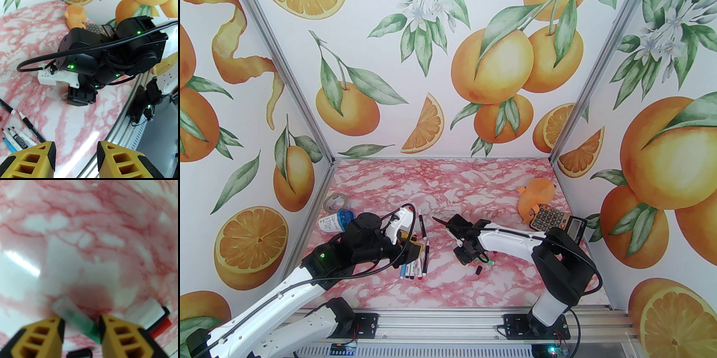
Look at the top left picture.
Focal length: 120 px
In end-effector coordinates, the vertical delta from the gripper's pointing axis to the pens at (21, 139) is 147 millimeters down.
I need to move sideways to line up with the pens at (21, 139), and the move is 122 millimeters left.
